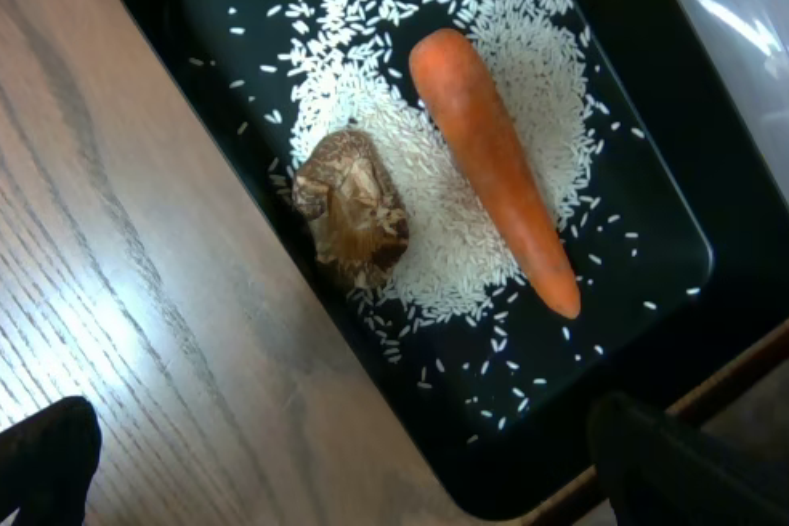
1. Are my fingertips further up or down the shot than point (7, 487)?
up
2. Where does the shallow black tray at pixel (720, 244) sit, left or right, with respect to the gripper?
right
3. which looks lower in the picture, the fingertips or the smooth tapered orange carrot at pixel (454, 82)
the fingertips
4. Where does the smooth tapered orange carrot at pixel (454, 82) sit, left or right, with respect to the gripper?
right
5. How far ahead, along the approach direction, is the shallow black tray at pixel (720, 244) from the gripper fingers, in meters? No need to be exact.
0.16 meters
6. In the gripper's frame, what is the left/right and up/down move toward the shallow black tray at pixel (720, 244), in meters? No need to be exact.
0.18 meters right / 0.04 meters down
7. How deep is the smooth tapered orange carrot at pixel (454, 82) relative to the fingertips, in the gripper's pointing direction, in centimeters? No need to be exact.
15 centimeters
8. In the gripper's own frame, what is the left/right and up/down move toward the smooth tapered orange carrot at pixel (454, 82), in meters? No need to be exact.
0.04 meters right / 0.04 meters up
